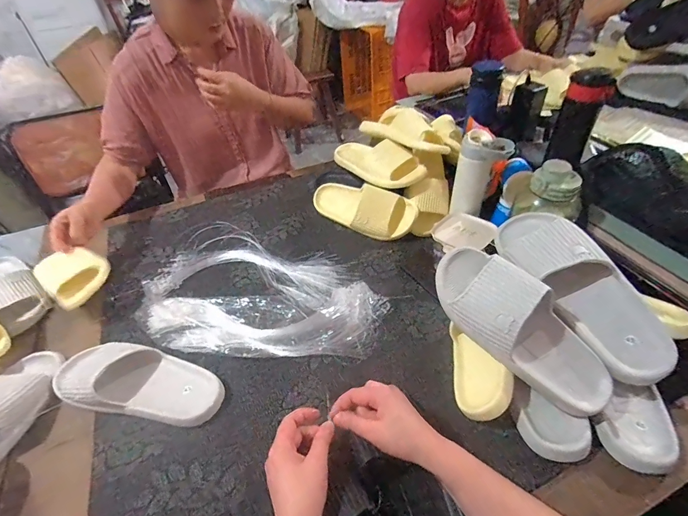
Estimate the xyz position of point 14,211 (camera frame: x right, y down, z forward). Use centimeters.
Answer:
(-177.5, -25.1, 193.0)

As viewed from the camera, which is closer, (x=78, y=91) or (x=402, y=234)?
(x=402, y=234)

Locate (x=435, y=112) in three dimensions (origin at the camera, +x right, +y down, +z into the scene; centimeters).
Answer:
(28.4, -45.2, 111.1)

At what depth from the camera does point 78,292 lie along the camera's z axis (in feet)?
2.15

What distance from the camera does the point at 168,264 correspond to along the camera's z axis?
2.562 ft

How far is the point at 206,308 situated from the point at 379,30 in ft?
8.12

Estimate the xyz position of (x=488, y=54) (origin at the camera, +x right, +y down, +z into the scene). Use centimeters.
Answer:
(53.6, -75.5, 132.7)

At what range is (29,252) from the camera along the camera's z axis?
2.836 ft

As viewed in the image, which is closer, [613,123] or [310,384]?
[310,384]

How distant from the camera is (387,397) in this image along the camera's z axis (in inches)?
17.54

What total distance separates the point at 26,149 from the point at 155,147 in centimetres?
149.6

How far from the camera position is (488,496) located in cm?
37.8

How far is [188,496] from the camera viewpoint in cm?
46.6

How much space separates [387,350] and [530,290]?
24.6cm

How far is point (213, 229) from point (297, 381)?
18.27 inches

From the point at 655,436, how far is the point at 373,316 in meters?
0.41

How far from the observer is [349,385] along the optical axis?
564mm

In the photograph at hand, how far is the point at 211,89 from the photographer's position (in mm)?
835

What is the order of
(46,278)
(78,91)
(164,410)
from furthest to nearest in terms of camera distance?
(78,91) → (46,278) → (164,410)

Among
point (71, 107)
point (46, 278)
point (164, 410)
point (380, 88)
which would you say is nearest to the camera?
point (164, 410)

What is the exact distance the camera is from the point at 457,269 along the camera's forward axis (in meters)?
0.52

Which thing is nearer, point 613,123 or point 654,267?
point 654,267

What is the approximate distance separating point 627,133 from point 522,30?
1.67 meters
